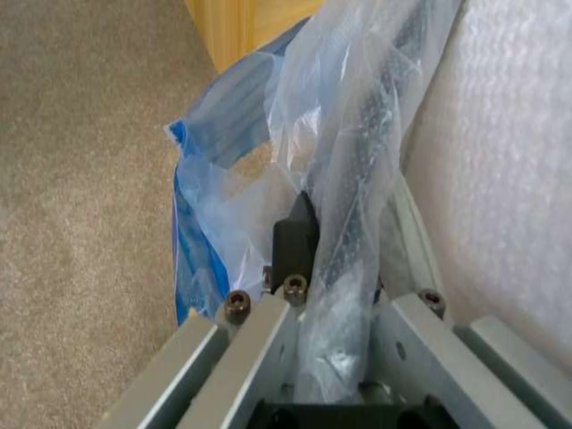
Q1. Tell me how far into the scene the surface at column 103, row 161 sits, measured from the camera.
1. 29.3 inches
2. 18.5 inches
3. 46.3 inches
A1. 2.

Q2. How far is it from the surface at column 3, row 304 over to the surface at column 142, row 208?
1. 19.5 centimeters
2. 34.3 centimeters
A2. 1.

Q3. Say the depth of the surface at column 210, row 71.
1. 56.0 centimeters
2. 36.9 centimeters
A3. 1.

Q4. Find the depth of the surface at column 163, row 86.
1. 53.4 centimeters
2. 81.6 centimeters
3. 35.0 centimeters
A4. 1.

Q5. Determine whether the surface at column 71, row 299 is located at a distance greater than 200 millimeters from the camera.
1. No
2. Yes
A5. 2.

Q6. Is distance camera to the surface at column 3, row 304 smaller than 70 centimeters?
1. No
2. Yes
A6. 2.

